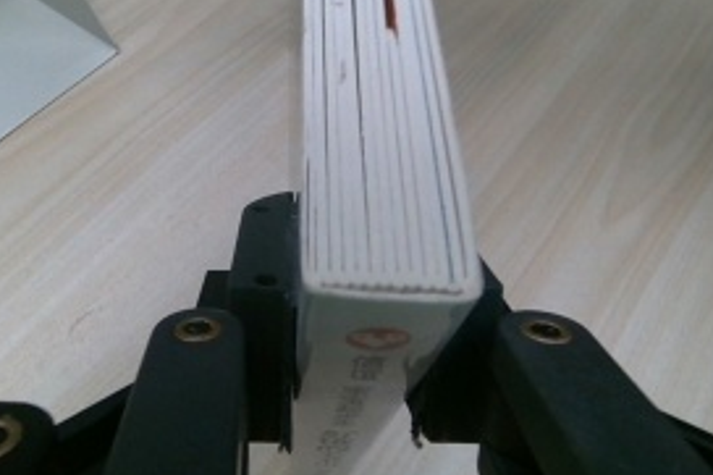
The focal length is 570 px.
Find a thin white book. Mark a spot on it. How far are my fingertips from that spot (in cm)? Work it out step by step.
Where the fingertips would meet: pixel (342, 253), depth ≈ 11.4 cm
Thin white book: pixel (391, 276), depth ≈ 6.1 cm
Ahead = object depth − fingertip depth = 6.1 − 11.4 = -5.3 cm
Right of the fingertips ≈ 0.1 cm
Down from the fingertips ≈ -0.1 cm
Total distance = √(ahead² + right² + down²) = √((-5.3)² + 0.1² + (-0.1)²) = 5.3 cm
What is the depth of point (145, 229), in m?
0.201
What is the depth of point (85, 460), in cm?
6.6
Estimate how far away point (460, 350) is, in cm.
7.8
